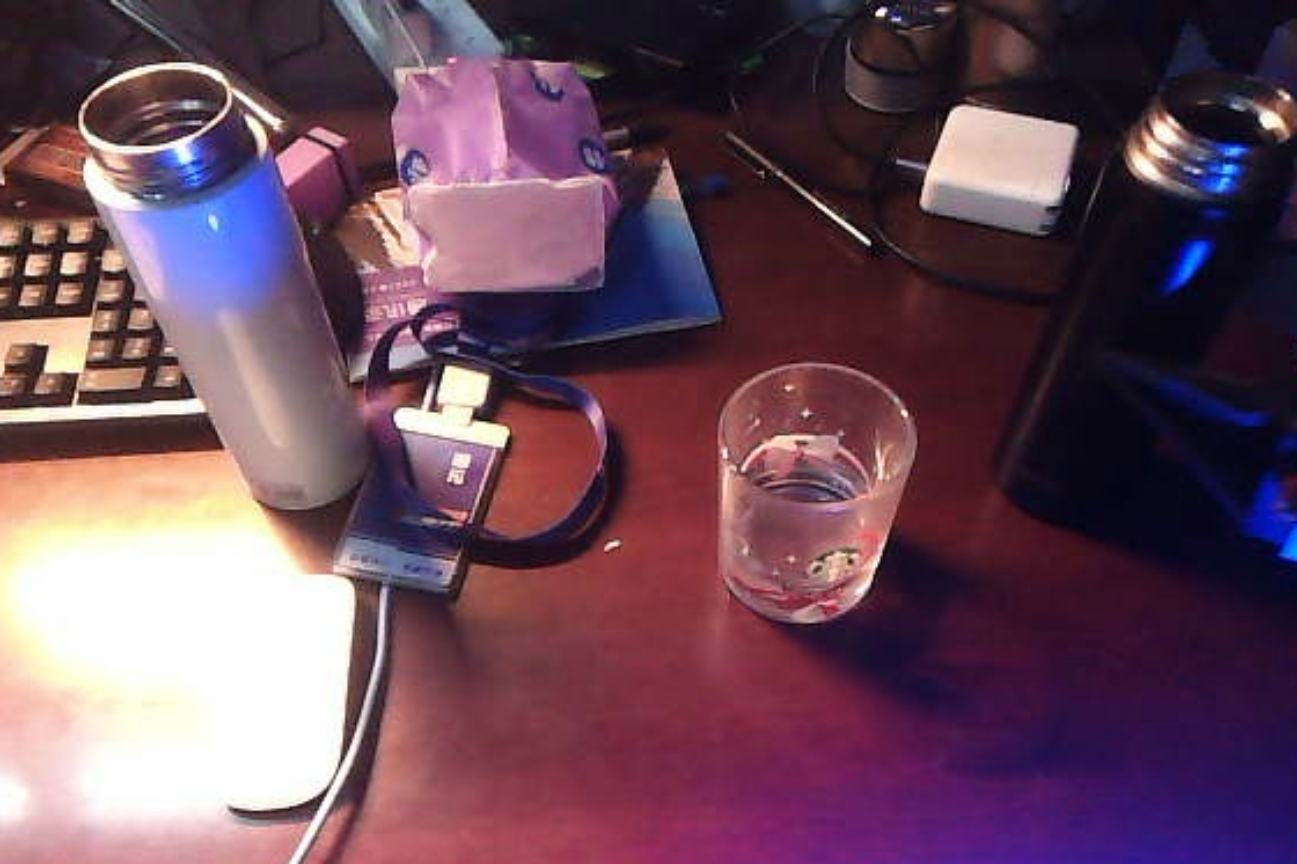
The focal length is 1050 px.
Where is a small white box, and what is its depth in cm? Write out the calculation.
Pixel: (1001, 163)
Edge pixels: (933, 154), (1067, 183)
Span in pixels = sqrt((1067 - 933)**2 + (183 - 154)**2) = 137 px
Physical span ~ 7.7 cm
Distance = focal length * physical span / span in pixels = 1050 * 7.7 / 137 = 59.0 cm
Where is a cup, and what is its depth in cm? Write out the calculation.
Pixel: (816, 441)
Edge pixels: (817, 364), (817, 621)
Span in pixels = 621 - 364 = 257 px
Physical span ~ 11.3 cm
Distance = focal length * physical span / span in pixels = 1050 * 11.3 / 257 = 46.2 cm
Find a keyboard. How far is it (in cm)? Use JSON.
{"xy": [17, 323], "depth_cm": 55.8}
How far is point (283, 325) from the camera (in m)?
0.43
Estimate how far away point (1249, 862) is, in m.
0.41
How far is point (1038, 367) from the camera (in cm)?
46.2
